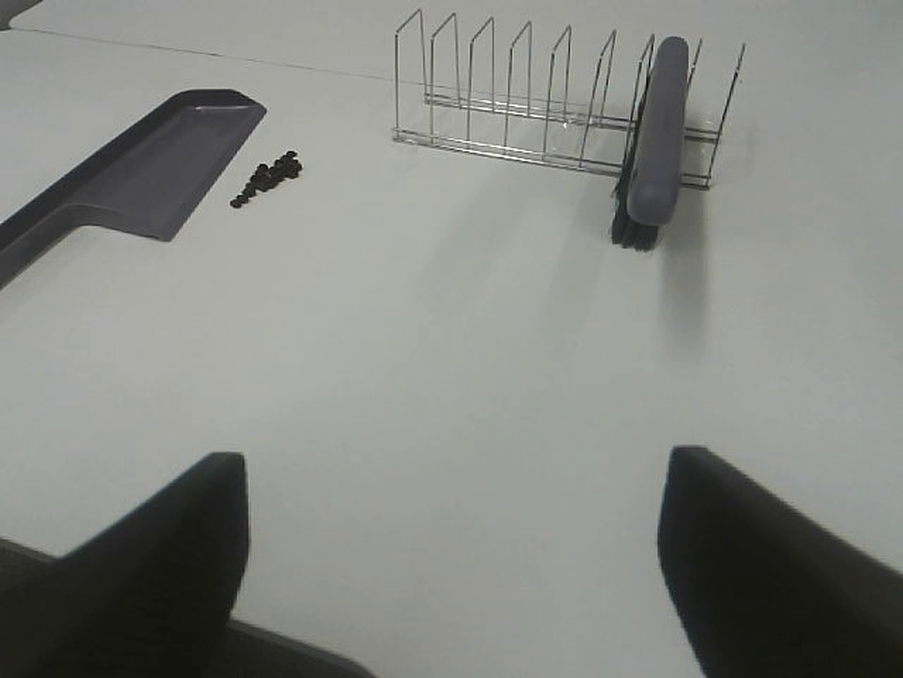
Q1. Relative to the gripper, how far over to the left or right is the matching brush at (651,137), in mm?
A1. 131mm to the right

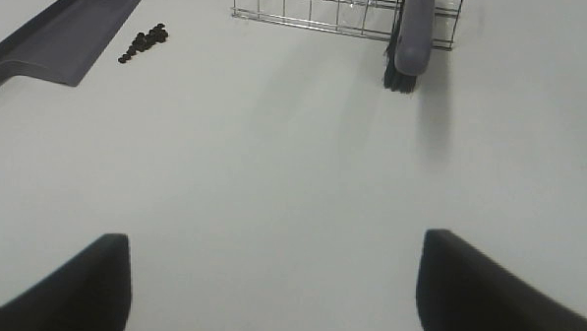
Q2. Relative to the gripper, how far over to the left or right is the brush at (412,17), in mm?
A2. 129mm to the right

